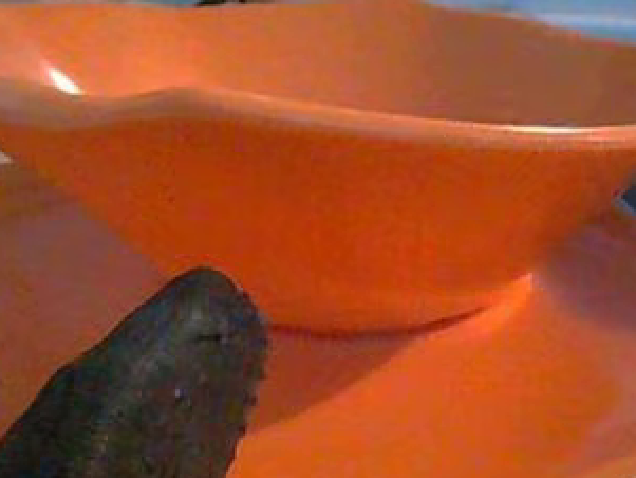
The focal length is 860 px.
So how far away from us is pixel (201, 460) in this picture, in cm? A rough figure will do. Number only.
9

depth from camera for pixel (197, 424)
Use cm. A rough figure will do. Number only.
9

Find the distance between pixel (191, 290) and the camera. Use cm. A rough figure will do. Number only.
9

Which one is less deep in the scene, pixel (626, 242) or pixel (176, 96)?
pixel (176, 96)

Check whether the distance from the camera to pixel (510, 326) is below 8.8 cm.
No.

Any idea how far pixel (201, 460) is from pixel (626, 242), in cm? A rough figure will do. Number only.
19

